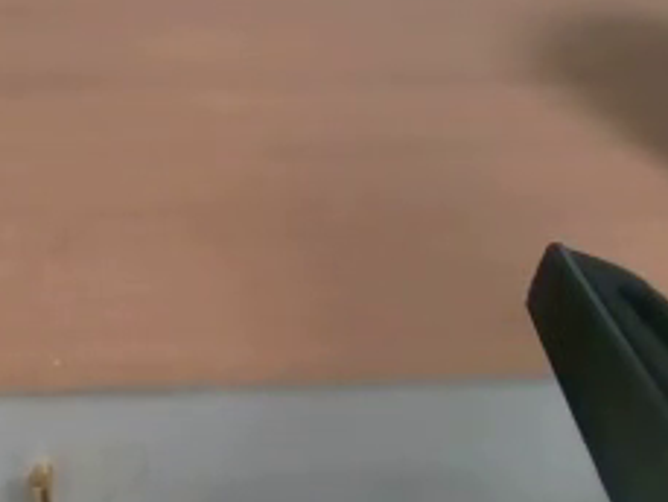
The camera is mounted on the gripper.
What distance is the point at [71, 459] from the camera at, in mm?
Maybe 455 millimeters.
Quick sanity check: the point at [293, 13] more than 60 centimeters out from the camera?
Yes.
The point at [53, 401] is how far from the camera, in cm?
41.8 centimeters.
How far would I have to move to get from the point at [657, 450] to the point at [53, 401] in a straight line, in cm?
Best guess: 35.2 centimeters.
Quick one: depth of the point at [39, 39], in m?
0.643 meters from the camera.
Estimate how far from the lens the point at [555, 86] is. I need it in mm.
That's 659 millimeters.
